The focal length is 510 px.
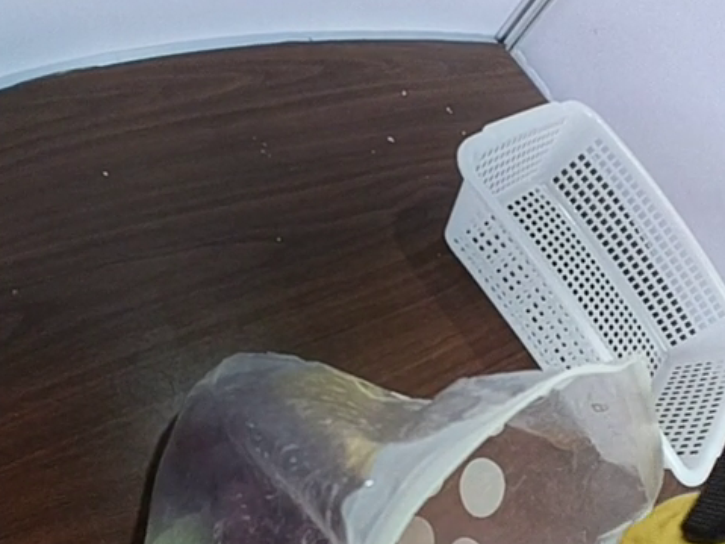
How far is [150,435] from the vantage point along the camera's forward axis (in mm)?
298

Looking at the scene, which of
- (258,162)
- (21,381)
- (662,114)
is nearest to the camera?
(21,381)

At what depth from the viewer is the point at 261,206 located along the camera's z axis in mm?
414

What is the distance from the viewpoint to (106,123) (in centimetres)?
39.6

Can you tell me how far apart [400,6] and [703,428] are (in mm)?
593

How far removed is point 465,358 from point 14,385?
349 millimetres

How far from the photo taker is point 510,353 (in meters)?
0.44

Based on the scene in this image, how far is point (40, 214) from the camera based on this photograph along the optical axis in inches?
13.21

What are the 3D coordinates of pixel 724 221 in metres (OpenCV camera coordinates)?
(0.492, -0.078, 0.575)

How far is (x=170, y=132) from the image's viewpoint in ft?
1.36

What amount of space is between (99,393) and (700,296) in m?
0.59

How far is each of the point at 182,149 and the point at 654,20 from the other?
0.63 m

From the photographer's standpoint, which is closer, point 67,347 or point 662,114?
point 67,347

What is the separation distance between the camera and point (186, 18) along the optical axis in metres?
0.46

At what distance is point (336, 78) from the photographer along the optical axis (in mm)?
533

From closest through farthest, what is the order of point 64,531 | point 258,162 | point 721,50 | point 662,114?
point 64,531 → point 258,162 → point 721,50 → point 662,114

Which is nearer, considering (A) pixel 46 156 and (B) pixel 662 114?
(A) pixel 46 156

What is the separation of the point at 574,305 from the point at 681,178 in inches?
16.41

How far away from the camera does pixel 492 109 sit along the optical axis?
0.62 meters

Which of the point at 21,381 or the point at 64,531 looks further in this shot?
the point at 21,381

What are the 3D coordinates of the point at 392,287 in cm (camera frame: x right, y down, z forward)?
(2.5, 1.3, 42.6)

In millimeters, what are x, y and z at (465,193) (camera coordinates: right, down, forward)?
(84, -65, 407)

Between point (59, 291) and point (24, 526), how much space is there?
162mm
